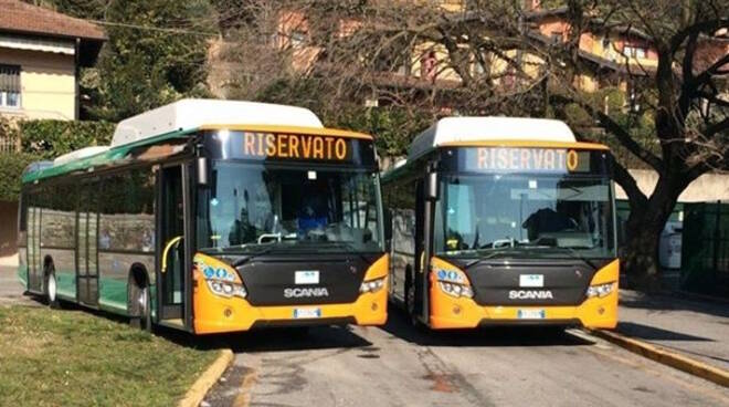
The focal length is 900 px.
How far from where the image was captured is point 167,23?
3900 centimetres

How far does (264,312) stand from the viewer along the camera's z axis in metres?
11.2

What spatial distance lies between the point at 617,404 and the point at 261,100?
1637 centimetres

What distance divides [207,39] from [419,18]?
16.2m

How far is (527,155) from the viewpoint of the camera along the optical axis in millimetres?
12422

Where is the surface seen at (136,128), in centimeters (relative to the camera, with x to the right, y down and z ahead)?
(-355, -116, 1405)

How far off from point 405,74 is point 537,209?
1056cm

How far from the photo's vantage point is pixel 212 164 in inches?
437

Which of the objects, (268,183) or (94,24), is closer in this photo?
(268,183)

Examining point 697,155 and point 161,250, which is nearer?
point 161,250

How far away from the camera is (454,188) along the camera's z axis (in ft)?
40.3

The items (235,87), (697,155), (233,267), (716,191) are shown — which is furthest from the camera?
(716,191)

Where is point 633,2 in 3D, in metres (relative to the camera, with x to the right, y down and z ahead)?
(5.71, -4.26, 19.16)

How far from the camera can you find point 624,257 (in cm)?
2367

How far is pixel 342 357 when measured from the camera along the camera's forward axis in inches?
455

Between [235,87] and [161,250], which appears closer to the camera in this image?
[161,250]

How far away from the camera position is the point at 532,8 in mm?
23609

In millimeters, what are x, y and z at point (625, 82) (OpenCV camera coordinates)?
(7540, -3491, 26047)

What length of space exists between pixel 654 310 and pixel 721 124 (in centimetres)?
599

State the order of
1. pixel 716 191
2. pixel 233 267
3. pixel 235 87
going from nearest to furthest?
pixel 233 267
pixel 235 87
pixel 716 191

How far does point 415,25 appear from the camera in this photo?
69.4ft

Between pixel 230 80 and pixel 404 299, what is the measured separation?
1503 cm

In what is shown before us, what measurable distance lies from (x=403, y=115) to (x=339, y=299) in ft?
46.8
